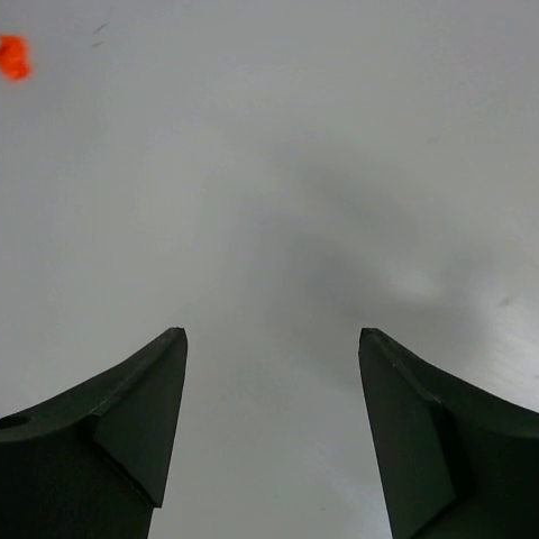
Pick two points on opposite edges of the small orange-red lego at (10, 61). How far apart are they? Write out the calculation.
Physical span ~ 5.0 cm
Opposite edges: (10, 35), (10, 78)
Apparent span = 78 - 35 = 43 px
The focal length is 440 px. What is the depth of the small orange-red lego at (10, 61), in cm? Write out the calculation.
Distance = focal length * physical span / apparent span = 440 * 5.0 / 43 = 51.2 cm
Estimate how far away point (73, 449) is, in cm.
6.7
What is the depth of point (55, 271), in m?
0.466
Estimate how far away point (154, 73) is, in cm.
43.5
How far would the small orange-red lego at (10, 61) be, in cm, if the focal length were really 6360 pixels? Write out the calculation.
Distance = focal length * physical span / apparent span = 6360 * 5.0 / 43 = 739.5 cm
